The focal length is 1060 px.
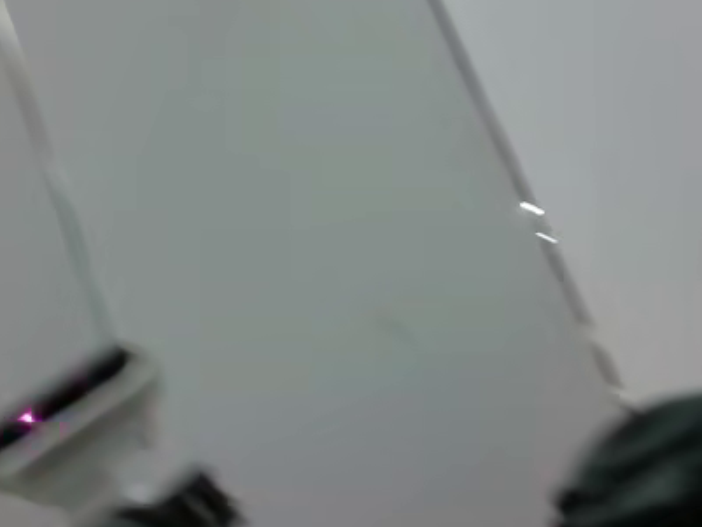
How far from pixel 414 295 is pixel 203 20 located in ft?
1.018

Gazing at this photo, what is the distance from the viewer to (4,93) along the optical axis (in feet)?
2.896

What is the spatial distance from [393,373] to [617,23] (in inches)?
12.91

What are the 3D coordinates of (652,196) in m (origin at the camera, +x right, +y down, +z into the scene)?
(0.234, -0.052, 0.834)

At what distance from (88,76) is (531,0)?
0.382 m

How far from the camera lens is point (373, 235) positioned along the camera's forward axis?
35.59 inches

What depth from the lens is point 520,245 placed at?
0.925 m

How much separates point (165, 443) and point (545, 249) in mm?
363

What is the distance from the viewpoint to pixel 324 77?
0.947 metres

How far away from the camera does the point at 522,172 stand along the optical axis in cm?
93.9

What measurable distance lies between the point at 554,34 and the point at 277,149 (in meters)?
0.252

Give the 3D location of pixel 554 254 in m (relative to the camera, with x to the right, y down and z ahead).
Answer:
(0.175, -0.008, 0.919)

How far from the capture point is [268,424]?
0.829m

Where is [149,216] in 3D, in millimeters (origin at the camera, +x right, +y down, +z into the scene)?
(-166, -39, 870)

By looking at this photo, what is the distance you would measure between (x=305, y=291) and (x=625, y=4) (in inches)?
13.30

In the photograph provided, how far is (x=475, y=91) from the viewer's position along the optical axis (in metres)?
0.961

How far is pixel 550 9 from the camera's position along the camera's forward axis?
889 mm

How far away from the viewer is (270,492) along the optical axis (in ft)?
2.658
